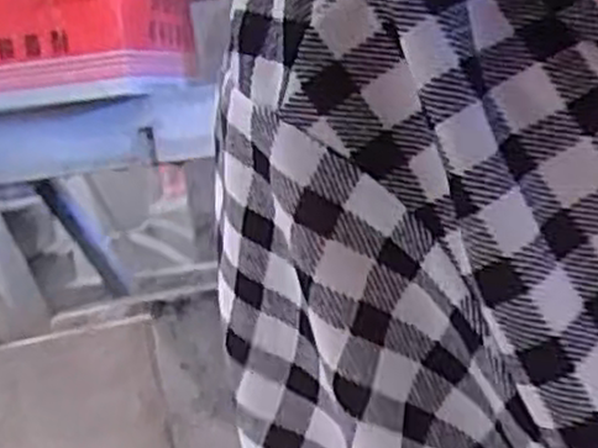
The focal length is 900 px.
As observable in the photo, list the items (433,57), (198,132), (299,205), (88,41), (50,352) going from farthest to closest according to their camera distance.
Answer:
(198,132)
(88,41)
(50,352)
(299,205)
(433,57)

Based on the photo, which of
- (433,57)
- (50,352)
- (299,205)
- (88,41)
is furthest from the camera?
(88,41)

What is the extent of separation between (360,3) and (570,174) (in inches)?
2.00

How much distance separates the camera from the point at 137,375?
62.6cm

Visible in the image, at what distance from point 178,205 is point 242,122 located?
2.569 metres

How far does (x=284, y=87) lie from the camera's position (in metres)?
0.180

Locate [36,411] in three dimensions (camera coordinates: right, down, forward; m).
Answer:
(-0.179, 0.128, 0.605)

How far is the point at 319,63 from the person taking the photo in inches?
6.92

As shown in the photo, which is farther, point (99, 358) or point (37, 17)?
point (37, 17)

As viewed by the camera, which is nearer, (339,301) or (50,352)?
(339,301)

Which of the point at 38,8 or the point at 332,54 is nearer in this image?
the point at 332,54

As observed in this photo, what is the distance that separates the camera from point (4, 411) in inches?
23.50

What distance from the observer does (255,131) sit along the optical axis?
0.616 feet

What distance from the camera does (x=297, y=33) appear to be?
0.582ft

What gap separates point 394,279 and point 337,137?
3.2cm

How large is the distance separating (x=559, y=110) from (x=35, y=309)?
0.762 metres

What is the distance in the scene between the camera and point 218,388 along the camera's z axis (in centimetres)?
80.9

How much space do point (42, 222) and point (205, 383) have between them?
943 millimetres

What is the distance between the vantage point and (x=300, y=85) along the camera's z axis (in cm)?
17.7

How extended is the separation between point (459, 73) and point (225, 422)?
27.49 inches

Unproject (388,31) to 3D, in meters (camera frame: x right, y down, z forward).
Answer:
(0.017, -0.037, 0.173)

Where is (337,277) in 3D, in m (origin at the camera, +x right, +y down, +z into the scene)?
(0.008, 0.011, 0.182)

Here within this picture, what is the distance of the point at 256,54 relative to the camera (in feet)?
0.616
